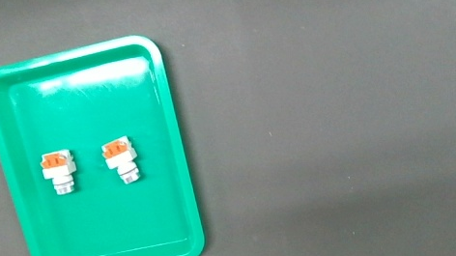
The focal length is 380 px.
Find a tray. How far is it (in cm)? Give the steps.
Position in the image: (152, 209)
Edge pixels: (7, 184), (183, 143)
Apparent span = √((183 - 7)² + (184 - 143)²) = 181 px
Real span ≈ 26.4 cm
Distance = focal length · real span / apparent span = 380 · 26.4 / 181 = 55.4 cm
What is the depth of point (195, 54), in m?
0.527
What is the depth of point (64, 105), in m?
0.547
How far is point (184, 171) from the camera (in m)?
0.528
